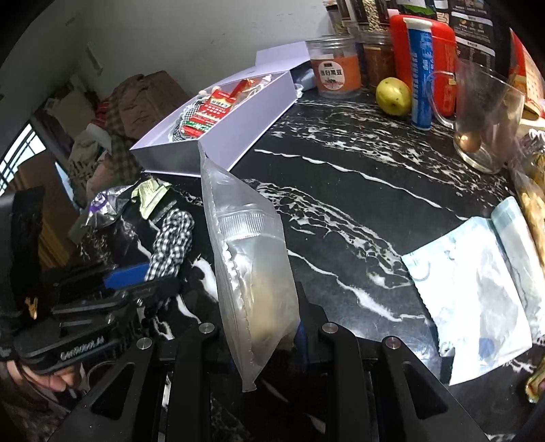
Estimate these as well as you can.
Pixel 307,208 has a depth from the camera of 0.171 m.
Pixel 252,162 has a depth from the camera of 0.235 m.
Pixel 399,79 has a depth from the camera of 0.202 m.
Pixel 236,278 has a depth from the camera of 0.071 m.
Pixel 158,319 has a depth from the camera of 0.151 m.
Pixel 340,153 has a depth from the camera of 0.200 m.
